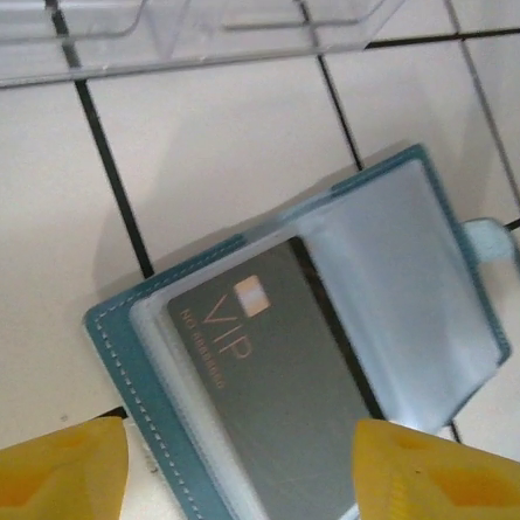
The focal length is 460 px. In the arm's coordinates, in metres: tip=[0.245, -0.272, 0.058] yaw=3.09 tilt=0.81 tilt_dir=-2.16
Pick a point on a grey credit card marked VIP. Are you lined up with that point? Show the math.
Grey credit card marked VIP: at (271, 394)
Going straight down, the gripper lands at: (166, 422)
Gap right in the image ≈ 0.033 m
Gap up in the image ≈ 0.007 m
Image right, in the arm's axes = (cos(yaw), sin(yaw)) = (cos(3.09), sin(3.09)) = (-0.999, 0.052)
Image up, in the arm's axes = (-sin(yaw), cos(yaw)) = (-0.052, -0.999)
Move = gap right * image right + gap up * image up = 0.033 * (-0.999, 0.052) + 0.007 * (-0.052, -0.999) = (-0.033, -0.005) m
Target = tip + move = (0.245, -0.272) + (-0.033, -0.005) = (0.212, -0.277) m
Distance to move = sqrt((-0.033)^2 + (-0.005)^2) = 0.033 m
Lined up (within 0.02 m)? 0.033 >= 0.02, so no
